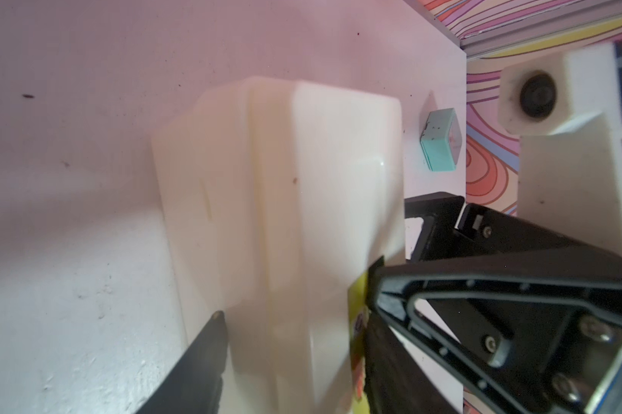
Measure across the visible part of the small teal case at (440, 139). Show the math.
True span ≈ 8.0 cm
Edge pixels: (433, 111), (449, 171)
Span in pixels = √((449 − 433)² + (171 − 111)²) = 62 px
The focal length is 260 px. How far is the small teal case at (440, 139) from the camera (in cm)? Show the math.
Depth = focal length × true span / span in pixels = 260 × 8.0 / 62 = 33.5 cm
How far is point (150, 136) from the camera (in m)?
0.125
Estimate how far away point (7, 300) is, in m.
0.095
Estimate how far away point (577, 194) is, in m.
0.125
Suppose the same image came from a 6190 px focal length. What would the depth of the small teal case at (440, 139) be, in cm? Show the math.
Depth = focal length × true span / span in pixels = 6190 × 8.0 / 62 = 798.7 cm
